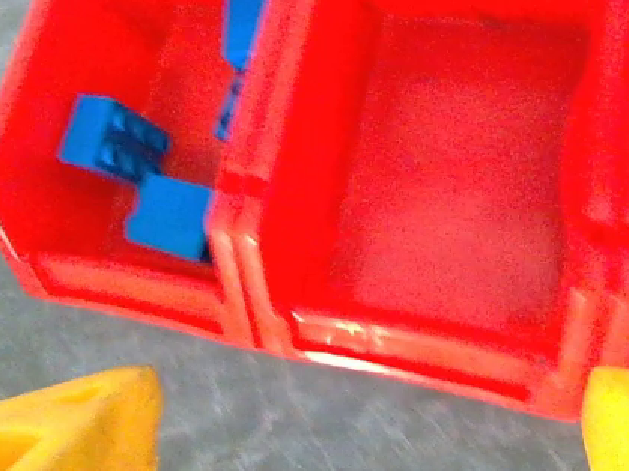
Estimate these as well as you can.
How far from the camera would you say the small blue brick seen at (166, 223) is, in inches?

10.1 inches

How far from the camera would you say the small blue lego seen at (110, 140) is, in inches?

10.3 inches

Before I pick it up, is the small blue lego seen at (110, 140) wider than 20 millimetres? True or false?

True

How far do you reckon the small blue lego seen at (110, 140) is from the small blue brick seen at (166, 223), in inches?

1.8 inches

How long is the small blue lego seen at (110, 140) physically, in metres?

0.046 metres

